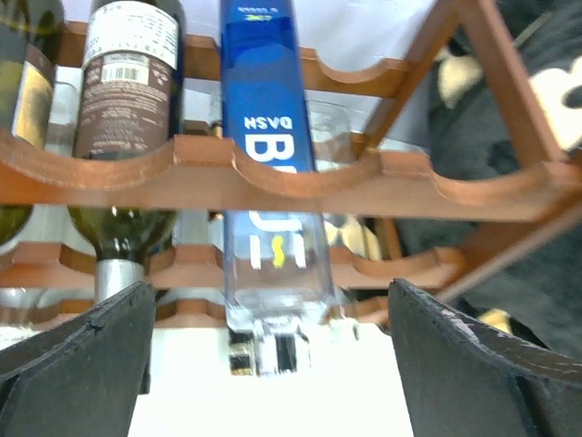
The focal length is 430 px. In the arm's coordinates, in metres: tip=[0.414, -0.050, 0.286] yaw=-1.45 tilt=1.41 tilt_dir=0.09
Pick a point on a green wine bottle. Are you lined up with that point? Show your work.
Green wine bottle: pixel (134, 48)
Going straight down, the gripper lands at: (212, 406)
Error right in the picture ≈ -0.083 m
Error up in the picture ≈ 0.199 m
Picture right, in the arm's axes = (cos(yaw), sin(yaw)) = (cos(-1.45), sin(-1.45)) = (0.121, -0.993)
Picture up, in the arm's axes = (-sin(yaw), cos(yaw)) = (0.993, 0.121)
Move = error right · picture right + error up · picture up = -0.083 · (0.121, -0.993) + 0.199 · (0.993, 0.121) = (0.188, 0.106) m
Goal = tip + move = (0.414, -0.050) + (0.188, 0.106) = (0.602, 0.056) m
Distance to move = √(0.188² + 0.106²) = 0.216 m
Lined up (within 0.02 m)? 0.216 ≥ 0.02, so no
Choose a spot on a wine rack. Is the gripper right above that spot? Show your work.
Wine rack: pixel (530, 203)
Going straight down, the gripper lands at: (212, 406)
Error right in the picture ≈ 0.151 m
Error up in the picture ≈ 0.073 m
Picture right, in the arm's axes = (cos(yaw), sin(yaw)) = (cos(-1.45), sin(-1.45)) = (0.121, -0.993)
Picture up, in the arm's axes = (-sin(yaw), cos(yaw)) = (0.993, 0.121)
Move = error right · picture right + error up · picture up = 0.151 · (0.121, -0.993) + 0.073 · (0.993, 0.121) = (0.091, -0.141) m
Goal = tip + move = (0.414, -0.050) + (0.091, -0.141) = (0.505, -0.191) m
Distance to move = √(0.091² + (-0.141)²) = 0.168 m
Lined up (within 0.02 m)? 0.168 ≥ 0.02, so no
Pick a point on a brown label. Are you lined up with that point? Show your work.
Brown label: pixel (126, 100)
Going straight down, the gripper lands at: (212, 406)
Error right in the picture ≈ -0.081 m
Error up in the picture ≈ 0.153 m
Picture right, in the arm's axes = (cos(yaw), sin(yaw)) = (cos(-1.45), sin(-1.45)) = (0.121, -0.993)
Picture up, in the arm's axes = (-sin(yaw), cos(yaw)) = (0.993, 0.121)
Move = error right · picture right + error up · picture up = -0.081 · (0.121, -0.993) + 0.153 · (0.993, 0.121) = (0.142, 0.099) m
Goal = tip + move = (0.414, -0.050) + (0.142, 0.099) = (0.556, 0.049) m
Distance to move = √(0.142² + 0.099²) = 0.173 m
Lined up (within 0.02 m)? 0.173 ≥ 0.02, so no
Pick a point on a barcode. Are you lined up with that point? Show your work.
Barcode: pixel (129, 73)
Going straight down, the gripper lands at: (212, 406)
Error right in the picture ≈ -0.082 m
Error up in the picture ≈ 0.175 m
Picture right, in the arm's axes = (cos(yaw), sin(yaw)) = (cos(-1.45), sin(-1.45)) = (0.121, -0.993)
Picture up, in the arm's axes = (-sin(yaw), cos(yaw)) = (0.993, 0.121)
Move = error right · picture right + error up · picture up = -0.082 · (0.121, -0.993) + 0.175 · (0.993, 0.121) = (0.164, 0.103) m
Goal = tip + move = (0.414, -0.050) + (0.164, 0.103) = (0.578, 0.053) m
Distance to move = √(0.164² + 0.103²) = 0.194 m
Lined up (within 0.02 m)? 0.194 ≥ 0.02, so no
